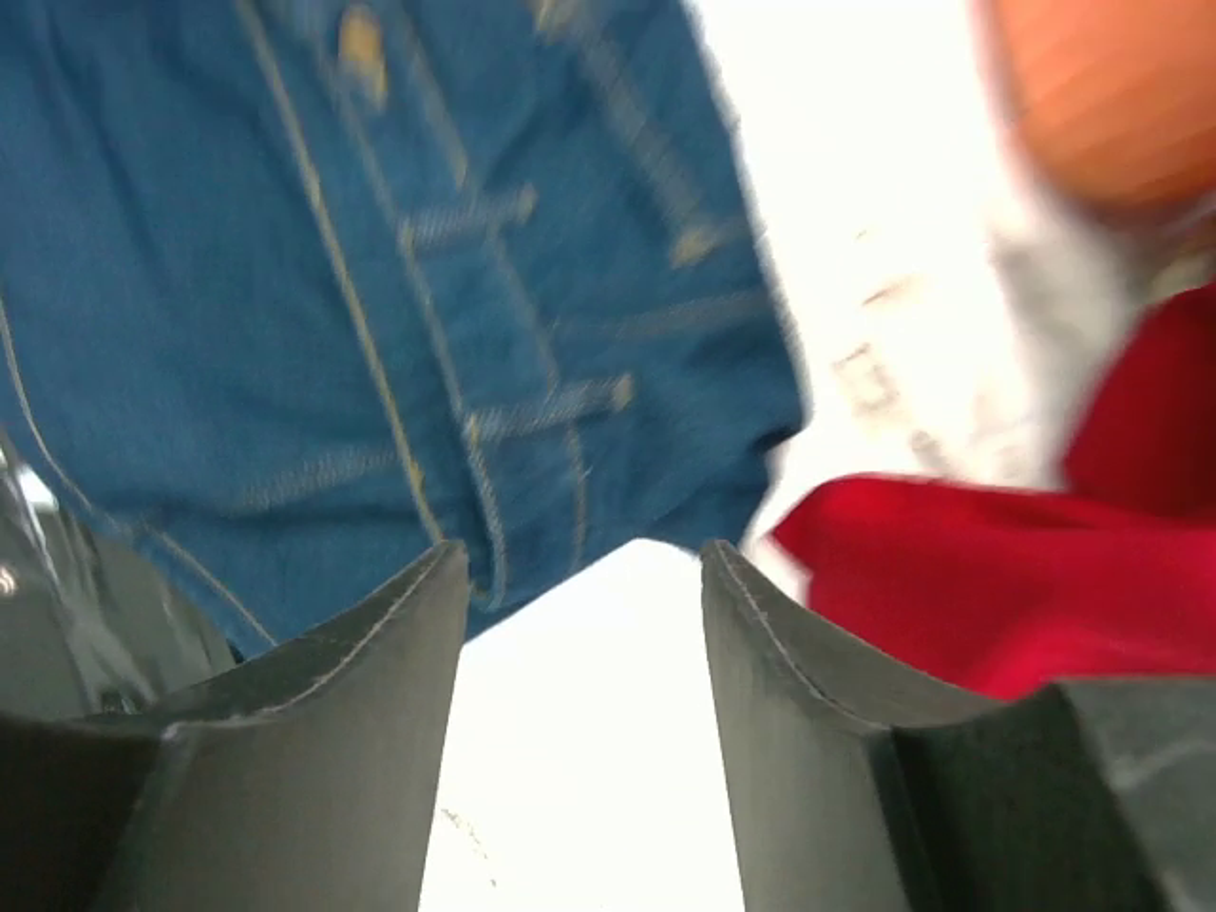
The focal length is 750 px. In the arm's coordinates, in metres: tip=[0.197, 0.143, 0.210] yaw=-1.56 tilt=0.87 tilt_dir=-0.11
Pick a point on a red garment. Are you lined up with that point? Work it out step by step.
Red garment: at (998, 589)
Going straight down, the gripper lands at: (549, 512)
Gap right in the picture: about 0.099 m
Gap up in the picture: about -0.013 m
Picture right, in the arm's axes = (cos(yaw), sin(yaw)) = (cos(-1.56), sin(-1.56)) = (0.011, -1.000)
Picture up, in the arm's axes = (-sin(yaw), cos(yaw)) = (1.000, 0.011)
Move = gap right * picture right + gap up * picture up = 0.099 * (0.011, -1.000) + (-0.013) * (1.000, 0.011) = (-0.012, -0.099) m
Goal = tip + move = (0.197, 0.143) + (-0.012, -0.099) = (0.185, 0.044) m
Length of the move = sqrt((-0.012)^2 + (-0.099)^2) = 0.100 m
Lined up (within 0.02 m)? 0.100 >= 0.02, so no
